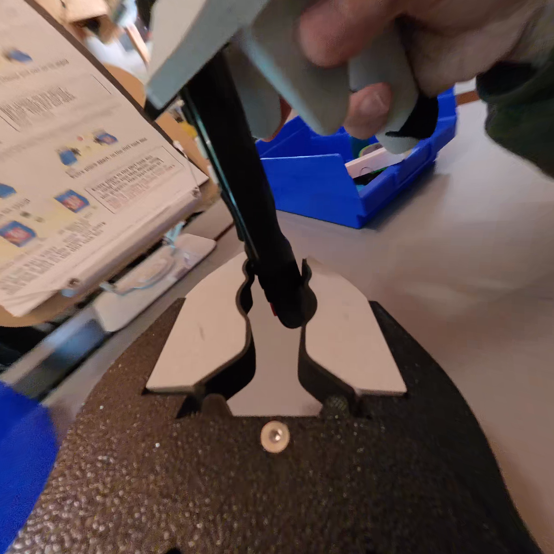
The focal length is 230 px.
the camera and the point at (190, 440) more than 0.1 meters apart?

no

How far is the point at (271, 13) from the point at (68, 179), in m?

0.337

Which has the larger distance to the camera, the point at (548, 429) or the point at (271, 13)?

point at (548, 429)

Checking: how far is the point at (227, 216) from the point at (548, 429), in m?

0.520

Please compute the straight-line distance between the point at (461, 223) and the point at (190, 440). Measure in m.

0.305

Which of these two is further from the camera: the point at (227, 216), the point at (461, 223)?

point at (227, 216)

